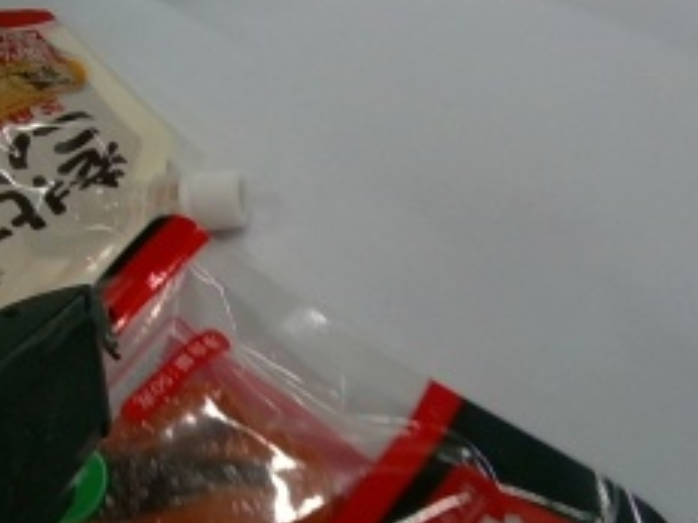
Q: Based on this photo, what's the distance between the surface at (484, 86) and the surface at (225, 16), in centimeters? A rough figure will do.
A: Approximately 11 cm.
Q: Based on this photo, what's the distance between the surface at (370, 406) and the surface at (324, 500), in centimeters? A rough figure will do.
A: Approximately 3 cm.
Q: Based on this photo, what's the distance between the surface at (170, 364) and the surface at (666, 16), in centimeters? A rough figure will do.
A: Approximately 23 cm.
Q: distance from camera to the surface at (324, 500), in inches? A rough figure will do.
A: Approximately 5 in.
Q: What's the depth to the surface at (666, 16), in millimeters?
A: Approximately 254 mm.
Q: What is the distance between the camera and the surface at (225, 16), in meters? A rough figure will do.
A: Approximately 0.27 m.
